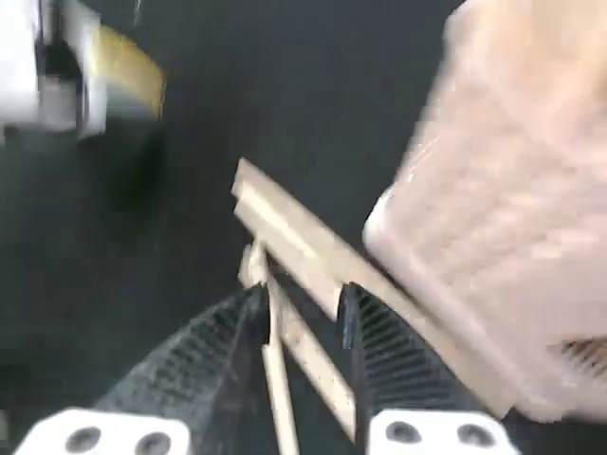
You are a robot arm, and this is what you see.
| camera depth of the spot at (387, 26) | 0.336 m. |
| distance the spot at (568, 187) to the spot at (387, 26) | 0.257 m. |
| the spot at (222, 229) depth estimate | 0.263 m. |
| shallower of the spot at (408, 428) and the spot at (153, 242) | The spot at (408, 428). |
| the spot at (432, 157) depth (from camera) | 0.167 m. |
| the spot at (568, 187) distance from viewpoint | 0.125 m. |
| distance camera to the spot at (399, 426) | 0.078 m. |
